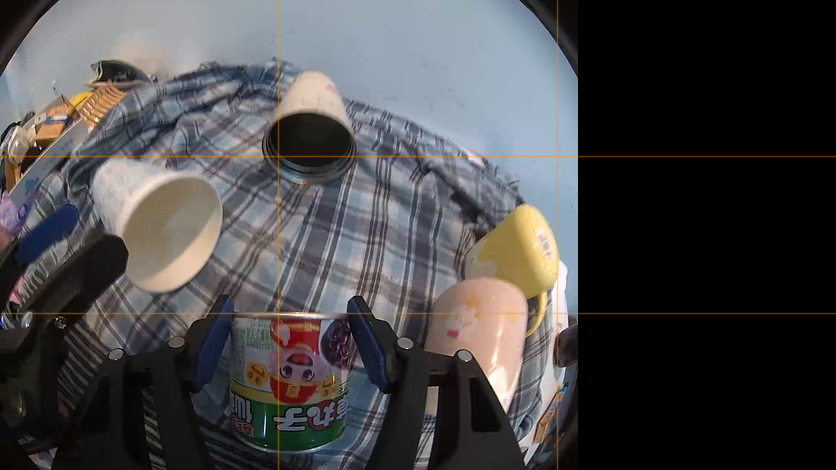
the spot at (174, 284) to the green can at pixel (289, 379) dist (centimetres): 12
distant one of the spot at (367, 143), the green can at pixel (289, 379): spot at (367, 143)
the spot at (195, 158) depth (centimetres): 23
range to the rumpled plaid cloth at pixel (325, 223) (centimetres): 19
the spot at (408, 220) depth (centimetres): 20
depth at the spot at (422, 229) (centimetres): 19
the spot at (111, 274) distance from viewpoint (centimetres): 6
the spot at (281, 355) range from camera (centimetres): 8
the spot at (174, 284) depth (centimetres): 15
